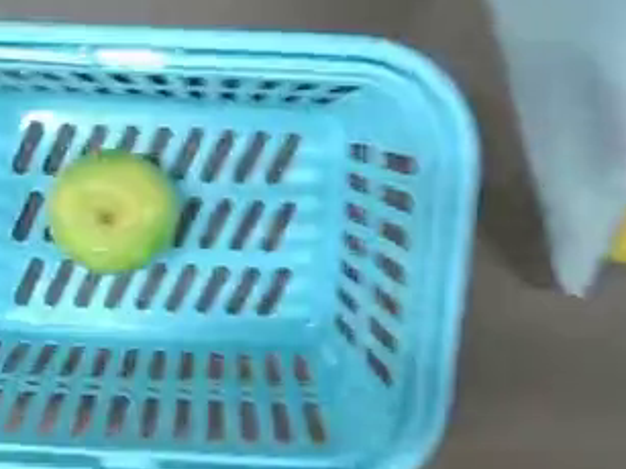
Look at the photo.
Depth order question: does pixel 612,467 come after pixel 602,233 going away from the camera?
yes
If I'm looking through this camera, how far away is pixel 604,41?
42.6 centimeters
At what distance from the camera does pixel 274,139 appear?
54.7 centimeters
